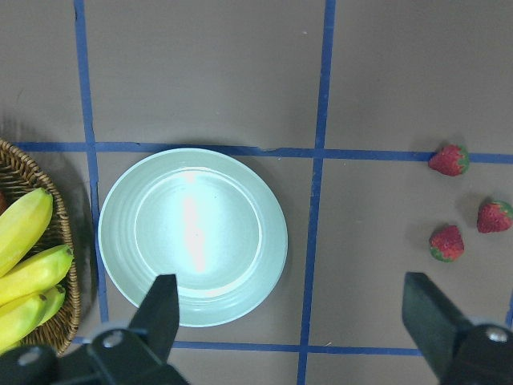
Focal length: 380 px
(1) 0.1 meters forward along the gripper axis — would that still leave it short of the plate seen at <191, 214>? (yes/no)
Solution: Yes
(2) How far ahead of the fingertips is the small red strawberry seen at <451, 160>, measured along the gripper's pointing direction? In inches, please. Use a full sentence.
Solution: In the pointing direction, the distance still to close between the jaws and the small red strawberry seen at <451, 160> is 8.5 inches.
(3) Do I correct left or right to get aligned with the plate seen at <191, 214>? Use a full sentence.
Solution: The side of the gripper that the plate seen at <191, 214> is on is the left.
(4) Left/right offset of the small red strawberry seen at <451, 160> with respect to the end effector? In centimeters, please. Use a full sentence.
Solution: The lateral offset of the small red strawberry seen at <451, 160> from the gripper fingertips is 16.6 centimeters to the right.
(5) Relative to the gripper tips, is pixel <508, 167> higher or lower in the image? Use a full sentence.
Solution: Pixel <508, 167> is higher in the image.
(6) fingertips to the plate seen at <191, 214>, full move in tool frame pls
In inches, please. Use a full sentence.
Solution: The fingertips will meet the plate seen at <191, 214> after a gripper-frame move of 3.7 inches to the left, 1.4 inches down and 9.3 inches forward.
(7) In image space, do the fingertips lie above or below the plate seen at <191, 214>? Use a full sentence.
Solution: The fingertips appear below the plate seen at <191, 214> in the frame.
